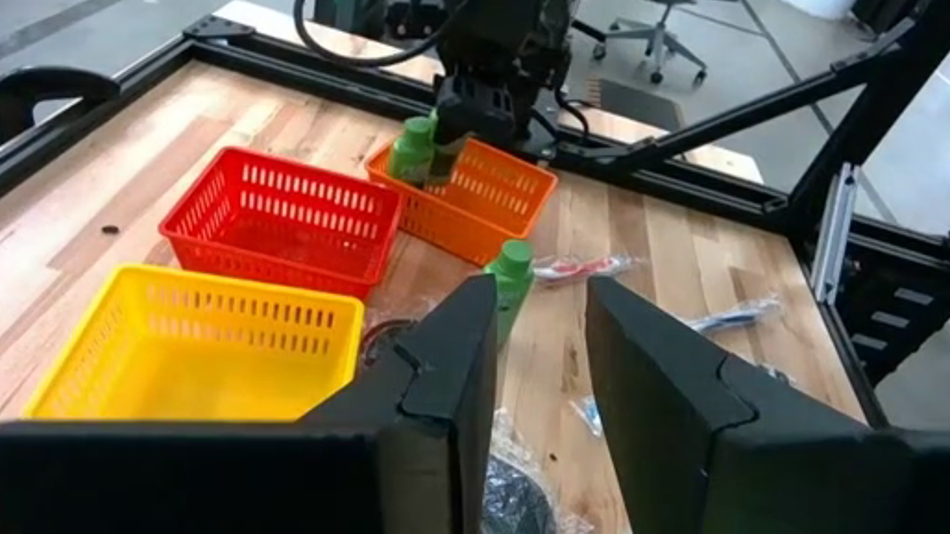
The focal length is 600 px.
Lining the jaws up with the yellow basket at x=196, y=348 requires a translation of 20.2 centimeters left and 16.5 centimeters down.
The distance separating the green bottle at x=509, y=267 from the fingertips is 30.5 centimeters.
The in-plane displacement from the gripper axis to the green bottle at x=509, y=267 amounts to 0.4 centimeters right and 12.4 centimeters down.
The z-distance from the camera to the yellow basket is 39.2 centimeters.
